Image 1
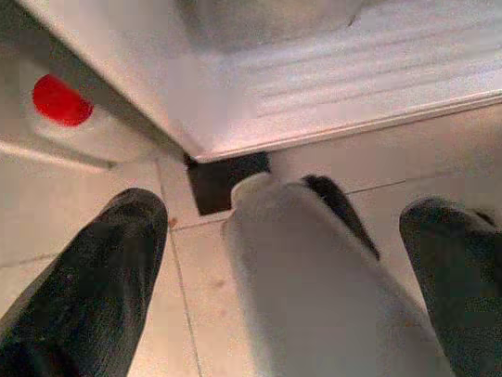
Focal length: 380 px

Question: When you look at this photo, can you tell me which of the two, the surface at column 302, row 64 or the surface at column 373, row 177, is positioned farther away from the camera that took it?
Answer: surface at column 373, row 177

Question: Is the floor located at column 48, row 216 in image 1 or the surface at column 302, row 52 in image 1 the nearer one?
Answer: surface at column 302, row 52 in image 1

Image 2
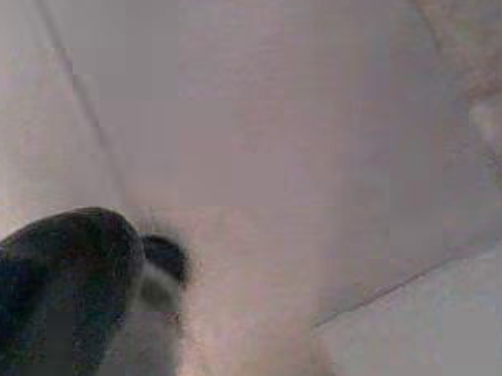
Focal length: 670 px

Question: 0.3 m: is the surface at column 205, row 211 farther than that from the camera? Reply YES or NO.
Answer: YES

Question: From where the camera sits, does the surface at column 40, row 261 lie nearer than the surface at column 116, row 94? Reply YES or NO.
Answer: YES

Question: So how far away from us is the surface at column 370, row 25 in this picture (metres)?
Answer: 0.620

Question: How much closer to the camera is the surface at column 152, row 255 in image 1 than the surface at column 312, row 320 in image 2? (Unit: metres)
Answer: 0.545

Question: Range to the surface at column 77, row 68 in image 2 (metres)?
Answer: 0.614

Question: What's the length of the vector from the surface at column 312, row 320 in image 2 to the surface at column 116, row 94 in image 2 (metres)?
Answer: 0.279

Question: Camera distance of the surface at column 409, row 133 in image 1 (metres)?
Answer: 0.530

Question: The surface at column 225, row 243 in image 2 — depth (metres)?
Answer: 0.626

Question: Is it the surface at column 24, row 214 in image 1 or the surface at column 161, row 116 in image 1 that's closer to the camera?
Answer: surface at column 161, row 116 in image 1

